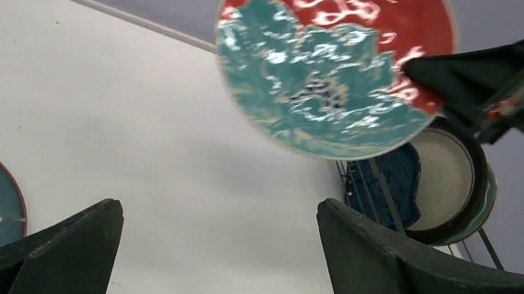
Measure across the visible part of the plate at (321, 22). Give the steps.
Real span ≈ 20.8 cm
Opposite edges: (217, 50), (454, 50)
Span in pixels = 454 - 217 = 237 px
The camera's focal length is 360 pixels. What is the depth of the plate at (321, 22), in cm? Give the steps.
Depth = focal length · real span / span in pixels = 360 · 20.8 / 237 = 31.6 cm
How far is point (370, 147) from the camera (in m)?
0.306
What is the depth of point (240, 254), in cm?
48.4
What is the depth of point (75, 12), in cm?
57.7
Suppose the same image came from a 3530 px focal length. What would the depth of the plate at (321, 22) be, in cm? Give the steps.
Depth = focal length · real span / span in pixels = 3530 · 20.8 / 237 = 309.8 cm
